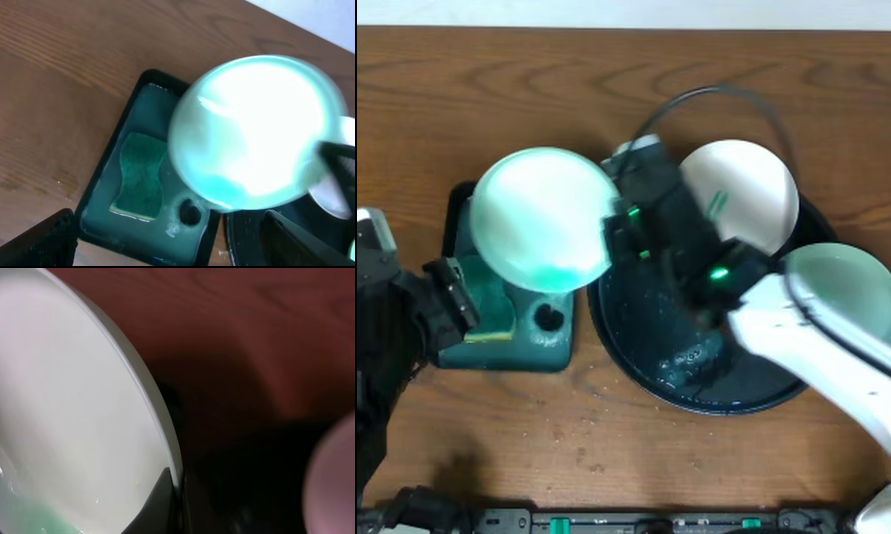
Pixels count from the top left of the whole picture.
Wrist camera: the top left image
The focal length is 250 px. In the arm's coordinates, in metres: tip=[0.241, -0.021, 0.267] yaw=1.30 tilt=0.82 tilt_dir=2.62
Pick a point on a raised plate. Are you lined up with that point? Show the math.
Raised plate: at (256, 140)
Spot straight below the gripper: (116, 221)
Error right in the picture ≈ 0.135 m
Error up in the picture ≈ 0.086 m
Picture right, in the arm's axes = (cos(yaw), sin(yaw)) = (cos(1.30), sin(1.30)) = (0.267, 0.964)
Picture up, in the arm's axes = (-sin(yaw), cos(yaw)) = (-0.964, 0.267)
Move = error right * picture right + error up * picture up = 0.135 * (0.267, 0.964) + 0.086 * (-0.964, 0.267) = (-0.047, 0.153) m
New position = tip + move = (0.241, -0.021) + (-0.047, 0.153) = (0.194, 0.132) m
Length of the move = sqrt((-0.047)^2 + 0.153^2) = 0.160 m
Lined up (within 0.02 m)? 0.160 >= 0.02, so no
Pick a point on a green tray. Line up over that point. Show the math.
Green tray: at (144, 77)
Spot straight below the gripper: (116, 221)
Error right in the picture ≈ 0.028 m
Error up in the picture ≈ 0.227 m
Picture right, in the arm's axes = (cos(yaw), sin(yaw)) = (cos(1.30), sin(1.30)) = (0.267, 0.964)
Picture up, in the arm's axes = (-sin(yaw), cos(yaw)) = (-0.964, 0.267)
Move = error right * picture right + error up * picture up = 0.028 * (0.267, 0.964) + 0.227 * (-0.964, 0.267) = (-0.211, 0.088) m
New position = tip + move = (0.241, -0.021) + (-0.211, 0.088) = (0.030, 0.067) m
Length of the move = sqrt((-0.211)^2 + 0.088^2) = 0.229 m
Lined up before moving (within 0.02 m)? 0.229 >= 0.02, so no
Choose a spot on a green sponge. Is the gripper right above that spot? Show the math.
Green sponge: at (140, 174)
Spot straight below the gripper: (116, 221)
Error right in the picture ≈ 0.029 m
Error up in the picture ≈ 0.066 m
Picture right, in the arm's axes = (cos(yaw), sin(yaw)) = (cos(1.30), sin(1.30)) = (0.267, 0.964)
Picture up, in the arm's axes = (-sin(yaw), cos(yaw)) = (-0.964, 0.267)
Move = error right * picture right + error up * picture up = 0.029 * (0.267, 0.964) + 0.066 * (-0.964, 0.267) = (-0.056, 0.046) m
New position = tip + move = (0.241, -0.021) + (-0.056, 0.046) = (0.185, 0.025) m
Length of the move = sqrt((-0.056)^2 + 0.046^2) = 0.072 m
Lined up (within 0.02 m)? 0.072 >= 0.02, so no
